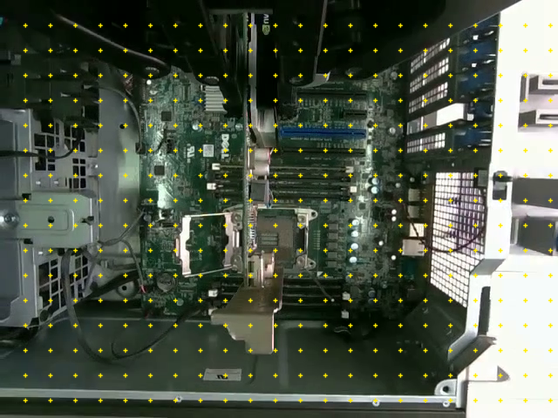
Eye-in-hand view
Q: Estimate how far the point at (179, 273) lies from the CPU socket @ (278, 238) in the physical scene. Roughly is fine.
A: Around 12 cm.
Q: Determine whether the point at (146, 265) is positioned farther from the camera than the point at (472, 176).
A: Yes.
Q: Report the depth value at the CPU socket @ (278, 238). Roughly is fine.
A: Around 38 cm.
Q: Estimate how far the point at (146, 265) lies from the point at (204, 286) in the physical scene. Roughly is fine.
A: Around 7 cm.
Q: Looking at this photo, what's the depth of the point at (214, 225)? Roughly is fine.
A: Around 38 cm.
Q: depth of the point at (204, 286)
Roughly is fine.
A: Around 38 cm.
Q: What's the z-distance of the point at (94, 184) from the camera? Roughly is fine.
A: Around 39 cm.
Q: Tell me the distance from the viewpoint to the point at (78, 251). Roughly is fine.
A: Around 36 cm.
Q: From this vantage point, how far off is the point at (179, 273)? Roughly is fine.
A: Around 38 cm.
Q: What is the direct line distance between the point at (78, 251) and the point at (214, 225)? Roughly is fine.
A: Around 15 cm.
